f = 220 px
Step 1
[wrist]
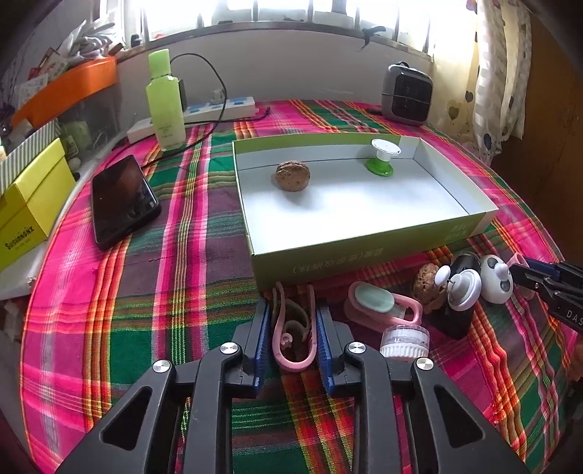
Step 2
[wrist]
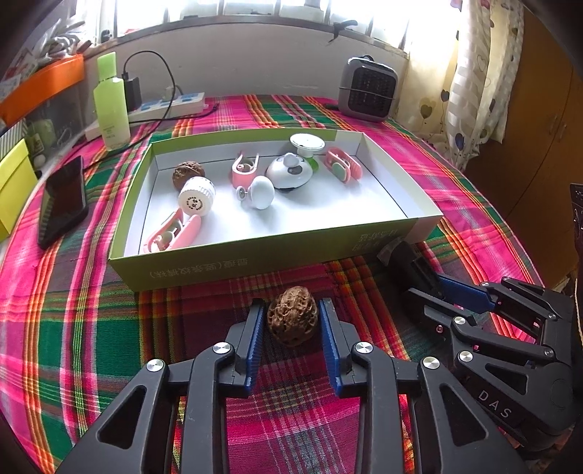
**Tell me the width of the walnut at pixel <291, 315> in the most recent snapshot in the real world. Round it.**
3 cm

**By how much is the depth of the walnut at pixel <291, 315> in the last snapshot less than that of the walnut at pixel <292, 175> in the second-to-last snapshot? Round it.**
8 cm

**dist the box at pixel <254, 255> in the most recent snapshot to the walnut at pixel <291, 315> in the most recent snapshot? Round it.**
4 cm

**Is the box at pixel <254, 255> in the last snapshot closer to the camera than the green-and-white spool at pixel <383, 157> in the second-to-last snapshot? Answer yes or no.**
Yes

